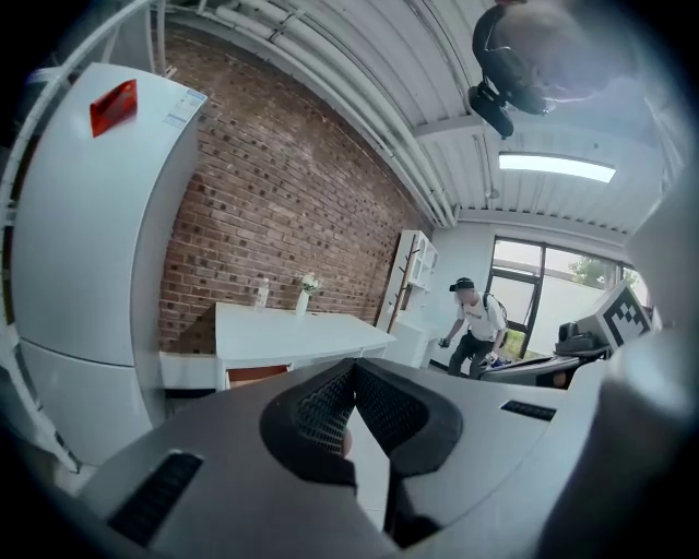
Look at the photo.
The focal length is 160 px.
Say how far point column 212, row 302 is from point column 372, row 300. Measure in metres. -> 1.63 m
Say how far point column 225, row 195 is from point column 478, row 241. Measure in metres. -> 3.29 m
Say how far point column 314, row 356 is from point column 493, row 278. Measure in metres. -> 2.93 m
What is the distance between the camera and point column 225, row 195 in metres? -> 0.78 m
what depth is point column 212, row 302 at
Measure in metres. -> 0.84 m
